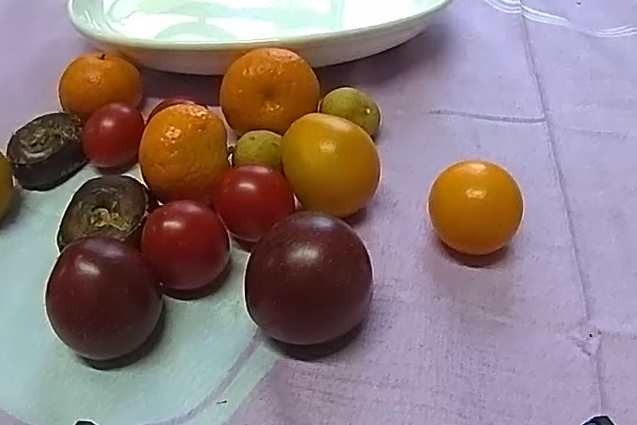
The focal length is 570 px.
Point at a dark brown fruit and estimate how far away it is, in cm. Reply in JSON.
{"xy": [309, 274], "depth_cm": 16.3}
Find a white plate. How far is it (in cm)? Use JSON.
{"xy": [181, 6], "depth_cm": 36.6}
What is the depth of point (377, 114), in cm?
25.8
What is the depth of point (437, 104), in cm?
28.9
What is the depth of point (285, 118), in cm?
24.3
